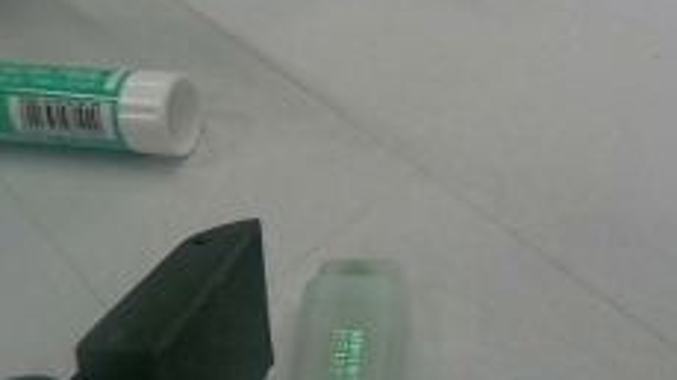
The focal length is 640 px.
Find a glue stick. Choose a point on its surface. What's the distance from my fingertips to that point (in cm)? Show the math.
Where the fingertips would meet: pixel (484, 272), depth: about 11.2 cm
Glue stick: pixel (4, 101), depth: about 18.6 cm
Ahead = object depth - fingertip depth = 18.6 - 11.2 = 7.4 cm
Right of the fingertips: about -13.5 cm
Down from the fingertips: about -4.4 cm
Straight-line distance = sqrt(ahead^2 + right^2 + down^2) = sqrt(7.4^2 + (-13.5)^2 + (-4.4)^2) = 16.0 cm
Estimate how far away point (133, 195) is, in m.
0.191
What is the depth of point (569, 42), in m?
0.233
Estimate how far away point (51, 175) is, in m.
0.196
